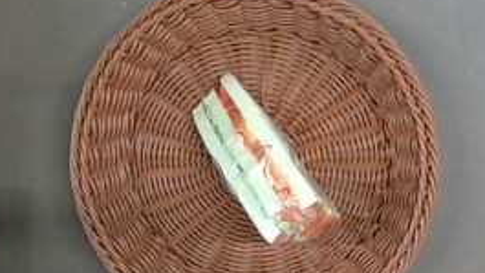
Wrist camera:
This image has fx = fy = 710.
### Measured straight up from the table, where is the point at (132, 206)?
2.7 centimeters

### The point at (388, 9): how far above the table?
0.0 centimeters

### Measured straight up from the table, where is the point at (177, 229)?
1.7 centimeters

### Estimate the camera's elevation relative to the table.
62.0 centimeters

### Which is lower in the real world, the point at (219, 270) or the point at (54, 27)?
The point at (54, 27)

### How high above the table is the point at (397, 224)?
4.1 centimeters

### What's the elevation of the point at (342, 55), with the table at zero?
2.4 centimeters

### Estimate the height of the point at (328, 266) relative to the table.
2.6 centimeters

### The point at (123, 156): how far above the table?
2.6 centimeters

